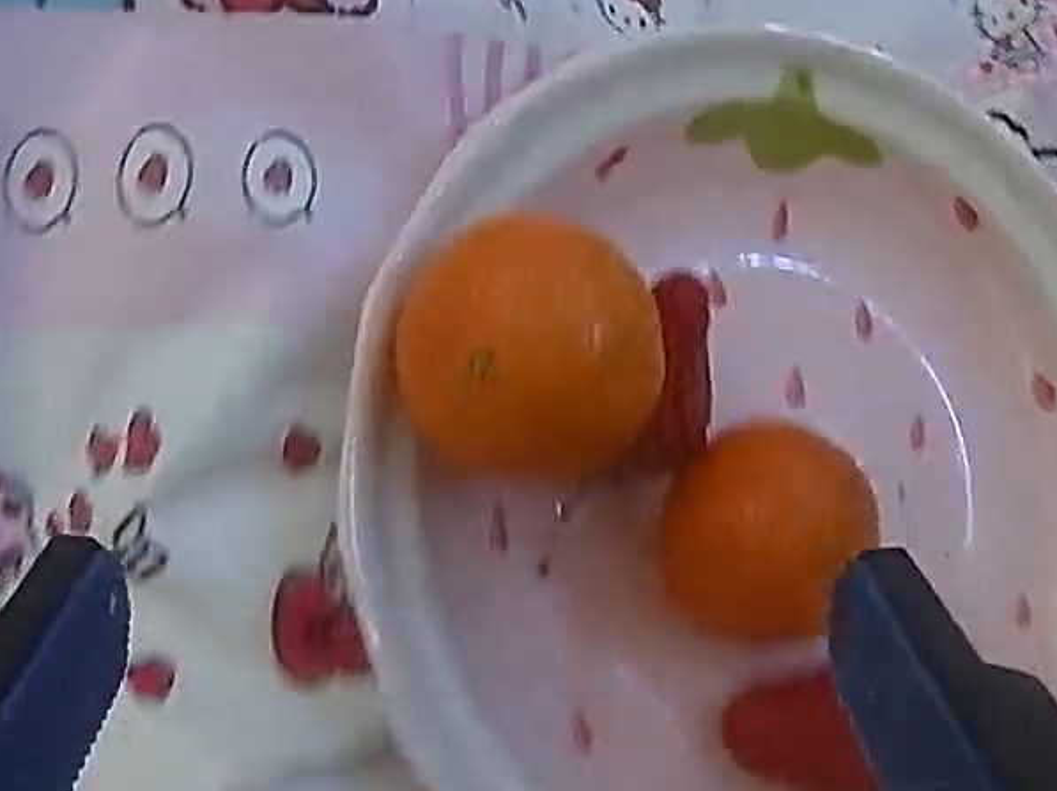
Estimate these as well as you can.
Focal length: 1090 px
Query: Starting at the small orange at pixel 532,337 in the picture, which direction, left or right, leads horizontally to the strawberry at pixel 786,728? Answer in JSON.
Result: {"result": "right"}
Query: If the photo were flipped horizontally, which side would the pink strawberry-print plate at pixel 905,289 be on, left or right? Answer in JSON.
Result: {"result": "left"}
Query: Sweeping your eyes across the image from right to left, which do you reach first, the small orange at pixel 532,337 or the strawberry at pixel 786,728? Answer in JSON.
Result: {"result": "the strawberry"}
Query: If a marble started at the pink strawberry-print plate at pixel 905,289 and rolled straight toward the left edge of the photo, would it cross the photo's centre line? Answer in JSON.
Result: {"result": "yes"}
